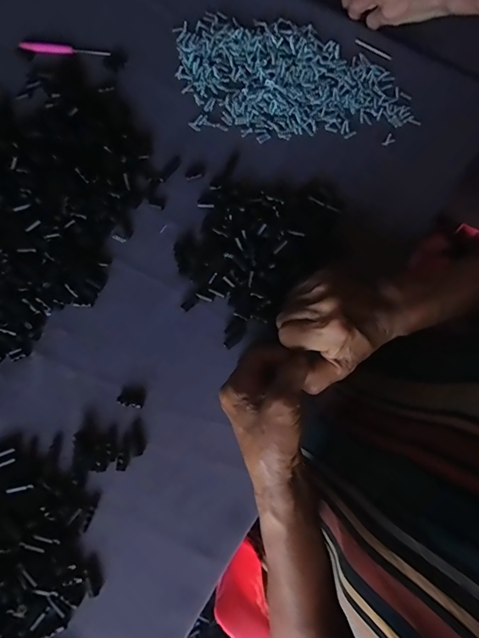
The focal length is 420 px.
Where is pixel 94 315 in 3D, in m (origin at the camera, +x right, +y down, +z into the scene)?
(-0.146, -0.004, 0.424)

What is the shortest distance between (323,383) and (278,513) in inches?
4.17

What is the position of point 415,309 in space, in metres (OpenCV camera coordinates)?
(0.150, -0.008, 0.362)

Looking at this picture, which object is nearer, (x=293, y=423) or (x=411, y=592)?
(x=411, y=592)

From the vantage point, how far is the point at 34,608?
1.202 ft

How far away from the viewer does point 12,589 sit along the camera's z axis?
0.362m

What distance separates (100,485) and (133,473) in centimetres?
3.1

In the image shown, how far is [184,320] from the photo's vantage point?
0.419m

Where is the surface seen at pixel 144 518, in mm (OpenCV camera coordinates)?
(-88, 184, 390)

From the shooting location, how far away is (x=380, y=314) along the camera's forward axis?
1.172 ft

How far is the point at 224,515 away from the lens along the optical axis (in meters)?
0.390

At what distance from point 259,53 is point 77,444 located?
0.459 meters

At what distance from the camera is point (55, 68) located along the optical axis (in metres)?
0.480

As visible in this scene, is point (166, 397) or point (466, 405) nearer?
point (466, 405)

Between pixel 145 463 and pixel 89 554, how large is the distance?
92 millimetres

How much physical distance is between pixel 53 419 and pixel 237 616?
0.854ft

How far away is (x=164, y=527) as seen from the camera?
0.389 metres

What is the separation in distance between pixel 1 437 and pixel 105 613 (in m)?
0.185

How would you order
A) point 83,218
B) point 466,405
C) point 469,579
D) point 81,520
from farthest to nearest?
point 83,218
point 81,520
point 466,405
point 469,579

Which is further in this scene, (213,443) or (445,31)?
(445,31)

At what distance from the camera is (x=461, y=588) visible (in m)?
0.204

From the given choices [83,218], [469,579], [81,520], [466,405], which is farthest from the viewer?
[83,218]

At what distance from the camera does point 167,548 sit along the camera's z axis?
38.7 cm
